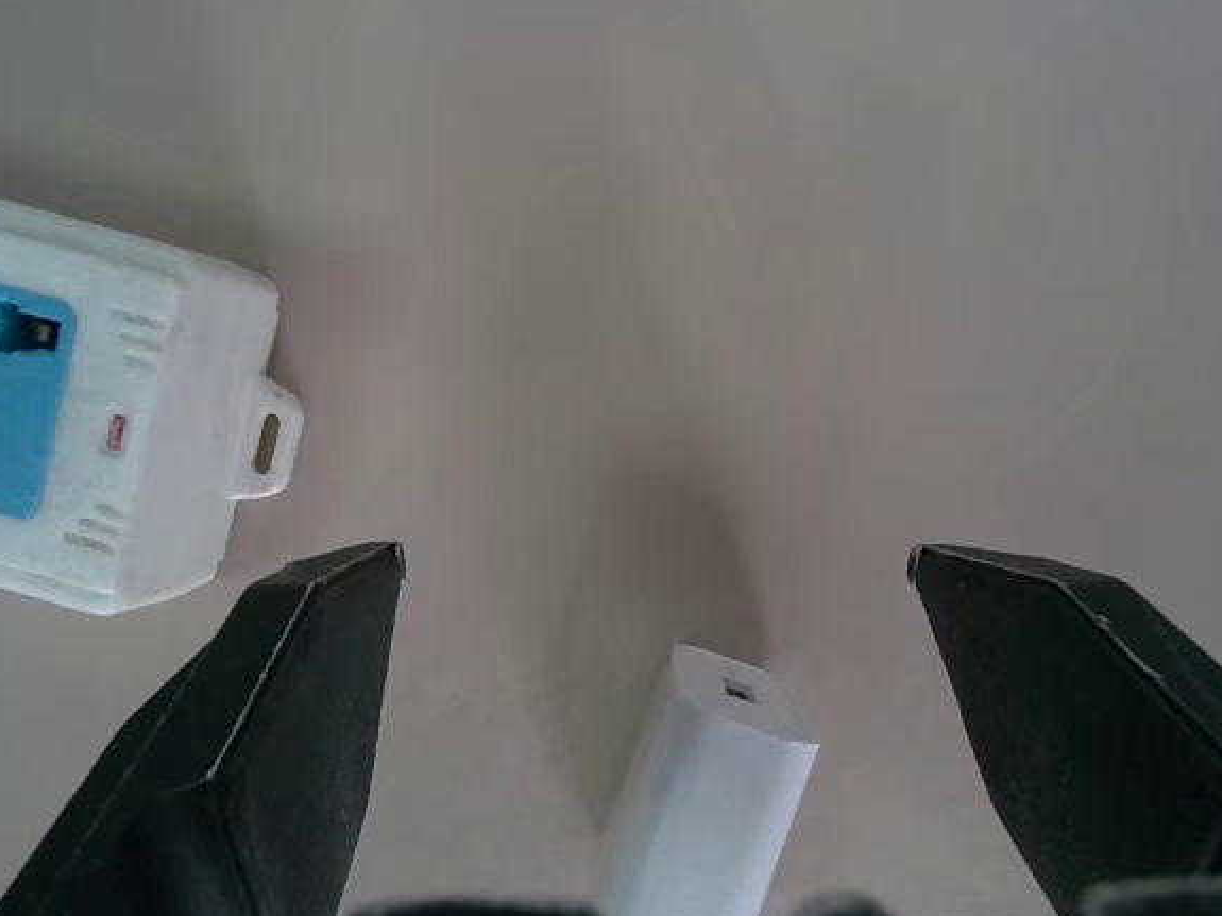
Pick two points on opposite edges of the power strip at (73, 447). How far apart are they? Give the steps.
Actual size: about 5.6 cm
Edges: (34, 595), (129, 236)
Apparent size = sqrt((129 - 34)^2 + (595 - 236)^2) = 371 px
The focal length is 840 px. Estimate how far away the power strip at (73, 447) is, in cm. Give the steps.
Distance from the camera = focal length * actual size / apparent size = 840 * 5.6 / 371 = 12.7 cm
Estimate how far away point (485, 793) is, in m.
0.153
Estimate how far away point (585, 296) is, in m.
0.145
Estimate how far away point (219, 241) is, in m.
0.148
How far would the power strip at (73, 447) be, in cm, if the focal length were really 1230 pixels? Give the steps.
Distance from the camera = focal length * actual size / apparent size = 1230 * 5.6 / 371 = 18.6 cm
